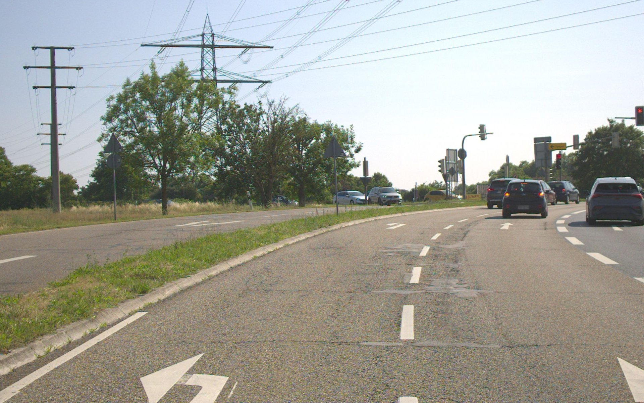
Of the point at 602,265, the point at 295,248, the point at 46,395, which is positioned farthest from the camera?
the point at 295,248

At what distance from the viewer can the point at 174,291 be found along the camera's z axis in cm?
1492

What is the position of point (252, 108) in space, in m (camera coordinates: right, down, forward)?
(-3.76, -4.95, 64.52)

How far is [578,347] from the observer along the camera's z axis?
417 inches

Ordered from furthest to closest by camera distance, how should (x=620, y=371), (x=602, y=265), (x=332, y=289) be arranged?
(x=602, y=265)
(x=332, y=289)
(x=620, y=371)

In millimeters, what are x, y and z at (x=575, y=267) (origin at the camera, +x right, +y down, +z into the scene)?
(4424, 1211, 19880)

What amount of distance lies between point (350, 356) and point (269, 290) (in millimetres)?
5900

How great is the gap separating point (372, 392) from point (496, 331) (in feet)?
11.9

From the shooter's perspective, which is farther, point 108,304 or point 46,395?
point 108,304

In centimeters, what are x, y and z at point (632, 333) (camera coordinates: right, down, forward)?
(316, 137, 1159)

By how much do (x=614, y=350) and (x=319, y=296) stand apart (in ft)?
17.6

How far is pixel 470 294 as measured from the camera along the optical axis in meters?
15.5

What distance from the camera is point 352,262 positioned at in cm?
2112

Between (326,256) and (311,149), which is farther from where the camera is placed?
(311,149)

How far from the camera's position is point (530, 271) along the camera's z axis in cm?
1902

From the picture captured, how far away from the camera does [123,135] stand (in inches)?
1750

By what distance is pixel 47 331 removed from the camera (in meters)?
10.4

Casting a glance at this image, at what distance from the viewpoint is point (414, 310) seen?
13559 millimetres

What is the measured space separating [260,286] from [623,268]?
272 inches

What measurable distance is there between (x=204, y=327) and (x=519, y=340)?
3.23 metres

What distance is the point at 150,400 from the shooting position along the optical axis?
318 inches

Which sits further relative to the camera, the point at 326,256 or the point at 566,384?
the point at 326,256

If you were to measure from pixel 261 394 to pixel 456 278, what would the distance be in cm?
977
